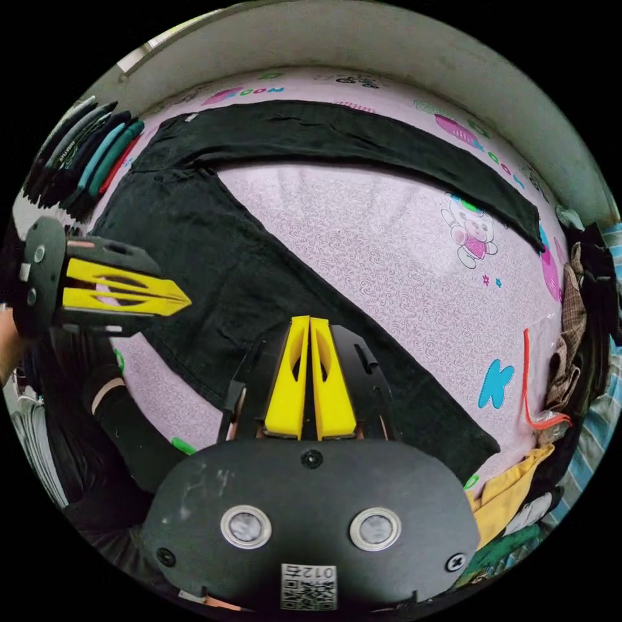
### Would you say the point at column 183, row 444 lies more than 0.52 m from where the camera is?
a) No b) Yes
a) No

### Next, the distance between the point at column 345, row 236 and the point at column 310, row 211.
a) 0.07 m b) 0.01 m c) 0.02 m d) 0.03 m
a) 0.07 m

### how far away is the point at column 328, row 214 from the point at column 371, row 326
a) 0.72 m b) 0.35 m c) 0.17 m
c) 0.17 m

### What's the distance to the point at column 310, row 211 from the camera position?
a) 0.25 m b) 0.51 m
a) 0.25 m

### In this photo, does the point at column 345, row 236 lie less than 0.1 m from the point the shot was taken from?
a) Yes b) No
b) No

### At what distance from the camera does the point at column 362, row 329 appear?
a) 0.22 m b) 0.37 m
a) 0.22 m

